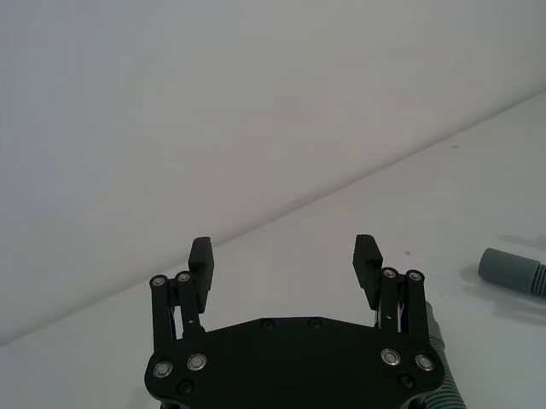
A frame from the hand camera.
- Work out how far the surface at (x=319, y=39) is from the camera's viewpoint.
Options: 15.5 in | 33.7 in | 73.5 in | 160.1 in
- 15.5 in
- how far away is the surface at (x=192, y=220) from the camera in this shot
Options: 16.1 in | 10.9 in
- 16.1 in
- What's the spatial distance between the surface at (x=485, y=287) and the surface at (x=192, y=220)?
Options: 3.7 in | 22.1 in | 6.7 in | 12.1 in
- 12.1 in
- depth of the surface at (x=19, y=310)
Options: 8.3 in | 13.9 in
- 13.9 in
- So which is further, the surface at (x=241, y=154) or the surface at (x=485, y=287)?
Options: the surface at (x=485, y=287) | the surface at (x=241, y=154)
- the surface at (x=241, y=154)
